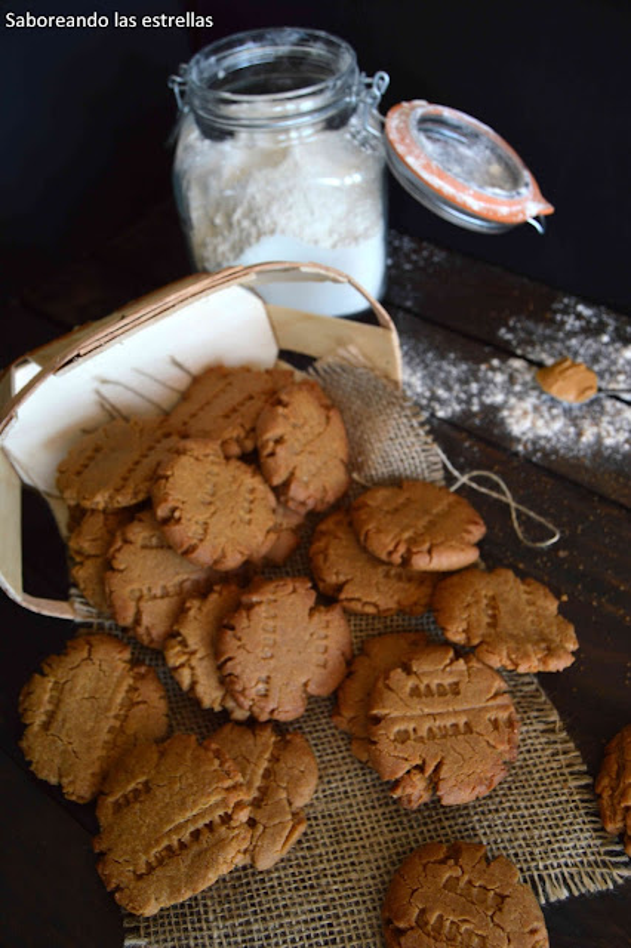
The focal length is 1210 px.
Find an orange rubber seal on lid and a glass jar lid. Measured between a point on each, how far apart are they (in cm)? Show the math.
Orange rubber seal on lid: at (453, 184), depth ≈ 55.9 cm
Glass jar lid: at (461, 168), depth ≈ 58.5 cm
Offset across the image ≈ 1.5 cm
Depth offset = 58.5 − 55.9 = 2.6 cm
Total distance = √(offset across the image² + depth offset²) = √(1.5² + 2.6²) = 3.0 cm
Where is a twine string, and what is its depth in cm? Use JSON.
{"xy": [504, 499], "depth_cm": 59.6}
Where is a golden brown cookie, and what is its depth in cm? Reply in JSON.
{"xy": [171, 822], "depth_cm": 48.9}
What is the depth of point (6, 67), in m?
0.639
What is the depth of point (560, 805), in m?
0.506
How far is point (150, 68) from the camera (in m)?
0.707
